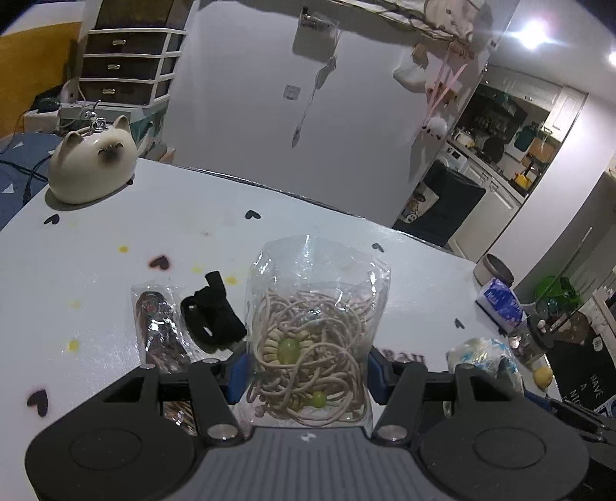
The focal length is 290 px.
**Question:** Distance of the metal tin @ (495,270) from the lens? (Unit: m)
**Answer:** Around 0.609 meters

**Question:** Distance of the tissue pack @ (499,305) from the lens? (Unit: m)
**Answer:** Around 0.536 meters

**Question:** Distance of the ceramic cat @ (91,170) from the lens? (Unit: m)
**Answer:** Around 0.327 meters

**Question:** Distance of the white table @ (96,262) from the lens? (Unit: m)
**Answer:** Around 0.303 meters

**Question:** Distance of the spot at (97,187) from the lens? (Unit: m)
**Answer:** Around 0.356 meters

